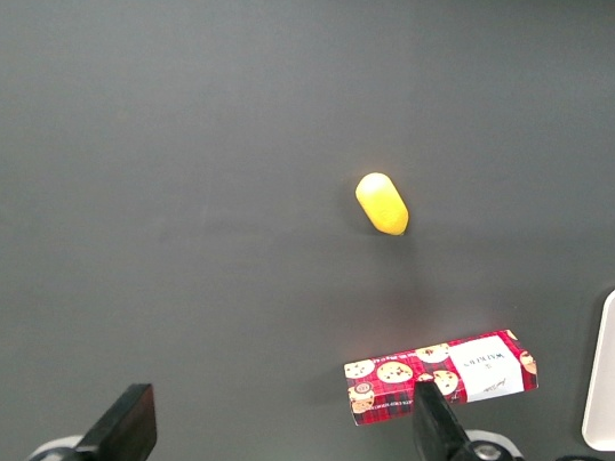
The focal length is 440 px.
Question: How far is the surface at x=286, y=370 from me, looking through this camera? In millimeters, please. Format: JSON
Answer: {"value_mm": 625}

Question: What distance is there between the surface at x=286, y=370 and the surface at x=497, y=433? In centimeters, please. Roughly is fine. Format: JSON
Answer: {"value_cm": 34}

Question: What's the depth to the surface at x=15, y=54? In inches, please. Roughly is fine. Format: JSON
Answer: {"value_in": 22}

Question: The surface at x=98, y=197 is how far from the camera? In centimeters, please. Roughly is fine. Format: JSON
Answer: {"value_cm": 58}

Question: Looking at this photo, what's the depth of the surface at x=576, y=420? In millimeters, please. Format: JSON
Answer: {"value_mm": 631}

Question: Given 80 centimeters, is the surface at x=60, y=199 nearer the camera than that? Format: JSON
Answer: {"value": true}

